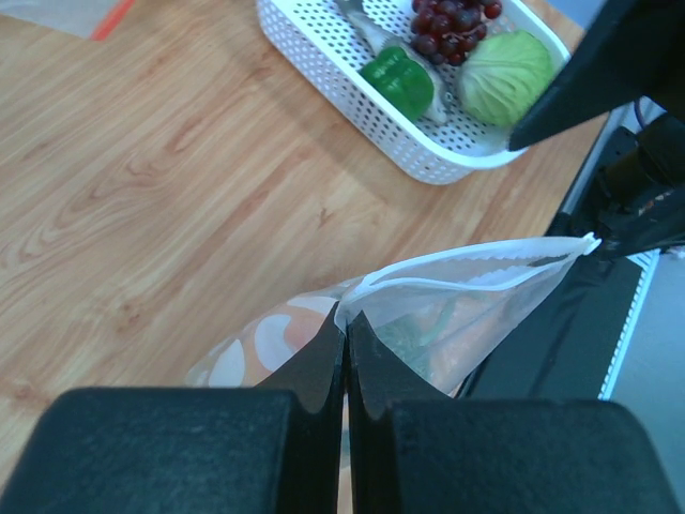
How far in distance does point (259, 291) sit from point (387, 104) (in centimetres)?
20.3

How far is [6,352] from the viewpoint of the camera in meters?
0.319

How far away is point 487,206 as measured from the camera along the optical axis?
467mm

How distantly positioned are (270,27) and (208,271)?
0.268 meters

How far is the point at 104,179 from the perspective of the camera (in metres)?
0.380

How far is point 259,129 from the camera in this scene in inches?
17.06

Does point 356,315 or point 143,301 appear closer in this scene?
point 356,315

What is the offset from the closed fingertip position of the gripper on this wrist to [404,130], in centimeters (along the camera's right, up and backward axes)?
(4.9, 13.5, -21.8)

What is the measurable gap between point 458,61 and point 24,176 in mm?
445

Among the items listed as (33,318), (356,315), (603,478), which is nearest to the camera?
(603,478)

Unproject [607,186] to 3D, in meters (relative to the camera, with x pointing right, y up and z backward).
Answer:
(0.307, 0.087, -0.493)

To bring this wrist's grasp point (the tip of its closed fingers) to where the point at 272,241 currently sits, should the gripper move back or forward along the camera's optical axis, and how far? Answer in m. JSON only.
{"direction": "forward", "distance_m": 0.248}

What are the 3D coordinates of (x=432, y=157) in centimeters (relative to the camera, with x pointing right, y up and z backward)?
(7.8, 9.5, -39.0)

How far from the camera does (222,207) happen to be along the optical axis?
396 millimetres

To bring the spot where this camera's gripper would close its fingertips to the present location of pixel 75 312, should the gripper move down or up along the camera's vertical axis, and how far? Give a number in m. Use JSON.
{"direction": "down", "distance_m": 0.022}

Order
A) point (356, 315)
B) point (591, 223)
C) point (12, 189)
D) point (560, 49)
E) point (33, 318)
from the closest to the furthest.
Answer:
point (356, 315)
point (33, 318)
point (12, 189)
point (560, 49)
point (591, 223)

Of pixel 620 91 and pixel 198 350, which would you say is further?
pixel 198 350

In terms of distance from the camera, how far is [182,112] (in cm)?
42.0

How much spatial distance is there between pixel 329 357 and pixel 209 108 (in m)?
0.401

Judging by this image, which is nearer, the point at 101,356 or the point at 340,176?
the point at 101,356

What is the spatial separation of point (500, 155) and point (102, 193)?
1.191 feet

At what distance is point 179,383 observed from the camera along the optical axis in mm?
339

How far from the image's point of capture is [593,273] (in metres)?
0.465

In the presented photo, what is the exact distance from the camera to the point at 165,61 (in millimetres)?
434

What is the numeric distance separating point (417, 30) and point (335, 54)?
0.135 m

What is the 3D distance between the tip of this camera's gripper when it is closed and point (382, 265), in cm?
26.9

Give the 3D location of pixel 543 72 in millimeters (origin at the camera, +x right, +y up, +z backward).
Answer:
(199, 194, -426)
